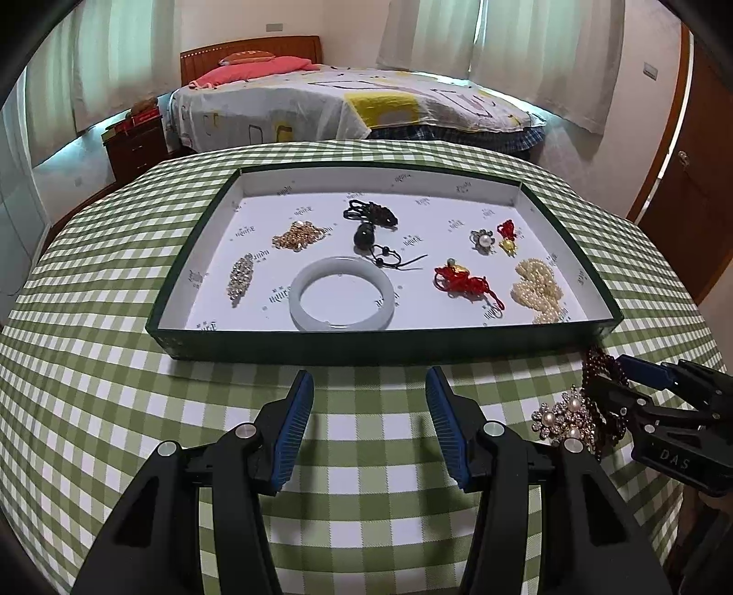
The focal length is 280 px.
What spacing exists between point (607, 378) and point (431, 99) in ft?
2.47

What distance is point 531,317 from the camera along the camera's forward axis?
19.0cm

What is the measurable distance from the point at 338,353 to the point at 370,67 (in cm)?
249.1

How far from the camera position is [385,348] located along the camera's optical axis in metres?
0.14

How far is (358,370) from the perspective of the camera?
0.520 ft

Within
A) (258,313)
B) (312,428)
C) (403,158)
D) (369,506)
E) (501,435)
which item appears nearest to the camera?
(501,435)

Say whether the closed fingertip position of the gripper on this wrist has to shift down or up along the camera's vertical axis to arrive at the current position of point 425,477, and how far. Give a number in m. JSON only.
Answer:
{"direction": "down", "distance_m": 0.051}

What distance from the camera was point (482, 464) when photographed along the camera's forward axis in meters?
0.07

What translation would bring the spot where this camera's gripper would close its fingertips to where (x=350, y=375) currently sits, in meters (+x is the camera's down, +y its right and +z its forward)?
(0.004, -0.011, 0.025)

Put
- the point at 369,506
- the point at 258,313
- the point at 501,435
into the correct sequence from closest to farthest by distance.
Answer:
the point at 501,435 < the point at 369,506 < the point at 258,313

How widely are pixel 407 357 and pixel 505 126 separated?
4.076 feet

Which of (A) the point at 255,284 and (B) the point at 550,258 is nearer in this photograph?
(A) the point at 255,284

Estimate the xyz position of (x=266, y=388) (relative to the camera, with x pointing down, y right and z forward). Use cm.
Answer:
(4.6, -5.8, 14.6)

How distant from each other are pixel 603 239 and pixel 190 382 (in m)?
0.51

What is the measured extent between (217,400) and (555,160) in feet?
6.25

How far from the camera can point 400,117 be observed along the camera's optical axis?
21.62 inches

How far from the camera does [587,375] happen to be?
15.6cm

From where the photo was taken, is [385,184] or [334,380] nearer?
[334,380]

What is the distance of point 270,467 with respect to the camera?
0.213ft

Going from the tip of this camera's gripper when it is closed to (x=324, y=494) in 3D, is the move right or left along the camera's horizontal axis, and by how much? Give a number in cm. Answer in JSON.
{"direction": "left", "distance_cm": 2.2}

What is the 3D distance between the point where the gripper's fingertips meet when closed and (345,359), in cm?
2.6

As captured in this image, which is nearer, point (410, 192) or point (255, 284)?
point (255, 284)

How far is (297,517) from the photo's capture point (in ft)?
0.34

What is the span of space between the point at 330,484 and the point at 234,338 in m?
0.09

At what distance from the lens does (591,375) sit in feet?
0.50

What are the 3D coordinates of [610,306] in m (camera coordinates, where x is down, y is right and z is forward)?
(0.000, 0.199, 0.168)

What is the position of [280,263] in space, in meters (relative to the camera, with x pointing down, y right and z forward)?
(-0.033, -0.069, 0.208)
